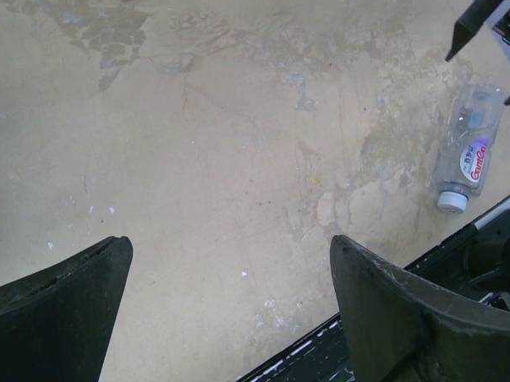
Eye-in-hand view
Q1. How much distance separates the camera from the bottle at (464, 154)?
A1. Looks like 469 millimeters.

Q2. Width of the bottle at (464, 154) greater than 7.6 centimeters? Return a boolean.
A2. false

